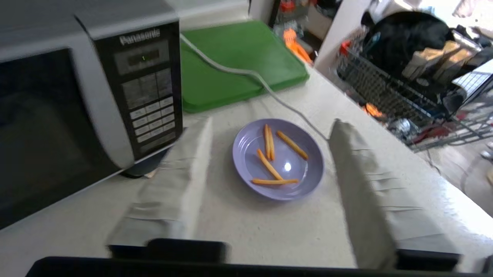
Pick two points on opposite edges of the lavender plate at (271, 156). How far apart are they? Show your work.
True span ≈ 20.1 cm
Edges: (234, 142), (321, 176)
Span in pixels = √((321 − 234)² + (176 − 142)²) = 93 px
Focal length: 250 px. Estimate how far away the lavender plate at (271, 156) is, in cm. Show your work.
Depth = focal length × true span ÷ span in pixels = 250 × 20.1 ÷ 93 = 54.0 cm
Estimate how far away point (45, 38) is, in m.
0.224
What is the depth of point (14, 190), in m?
0.319
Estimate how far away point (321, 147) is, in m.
0.601
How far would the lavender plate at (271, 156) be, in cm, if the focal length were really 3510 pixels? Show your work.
Depth = focal length × true span ÷ span in pixels = 3510 × 20.1 ÷ 93 = 758.6 cm
